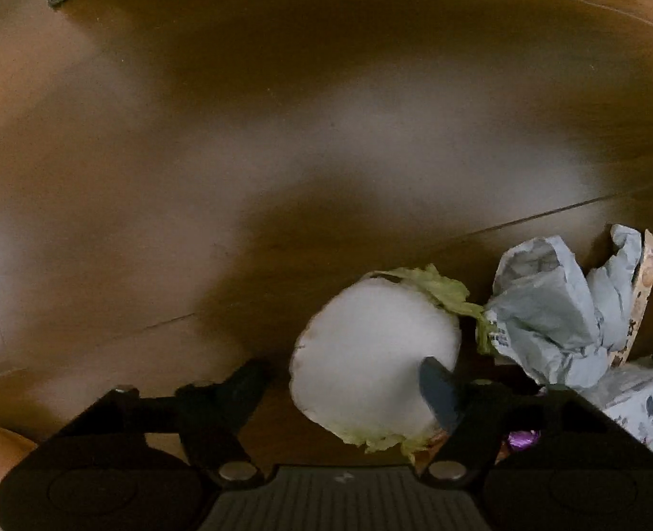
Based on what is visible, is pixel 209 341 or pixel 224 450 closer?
pixel 224 450

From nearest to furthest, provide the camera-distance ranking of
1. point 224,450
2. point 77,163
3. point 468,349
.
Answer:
point 224,450, point 77,163, point 468,349

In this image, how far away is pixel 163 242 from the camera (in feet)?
0.471

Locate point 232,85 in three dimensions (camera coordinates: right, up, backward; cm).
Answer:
(-4.1, 7.8, -13.7)

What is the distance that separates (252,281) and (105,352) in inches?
3.32

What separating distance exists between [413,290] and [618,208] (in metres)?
0.159

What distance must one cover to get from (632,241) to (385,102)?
0.168 metres

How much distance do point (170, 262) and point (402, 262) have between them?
0.337 feet

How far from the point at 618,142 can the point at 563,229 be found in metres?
0.085

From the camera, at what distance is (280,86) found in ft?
0.459

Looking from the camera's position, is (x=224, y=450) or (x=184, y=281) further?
(x=184, y=281)

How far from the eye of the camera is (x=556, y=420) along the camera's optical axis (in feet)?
0.231

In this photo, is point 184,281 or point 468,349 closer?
point 184,281

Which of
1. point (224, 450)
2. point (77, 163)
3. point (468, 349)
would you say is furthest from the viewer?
point (468, 349)

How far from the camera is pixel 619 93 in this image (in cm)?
15.8

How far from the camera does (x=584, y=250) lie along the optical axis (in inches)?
6.61

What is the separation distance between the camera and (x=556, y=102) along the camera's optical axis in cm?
15.4

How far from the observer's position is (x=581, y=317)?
0.125m

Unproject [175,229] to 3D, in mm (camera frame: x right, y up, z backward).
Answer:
(-65, 16, -144)

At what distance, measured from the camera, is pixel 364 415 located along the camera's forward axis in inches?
4.97

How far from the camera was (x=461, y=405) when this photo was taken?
0.092 m

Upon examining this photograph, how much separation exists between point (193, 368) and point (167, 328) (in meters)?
0.022

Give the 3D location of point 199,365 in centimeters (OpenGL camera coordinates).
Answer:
(-5.9, -4.6, -15.4)
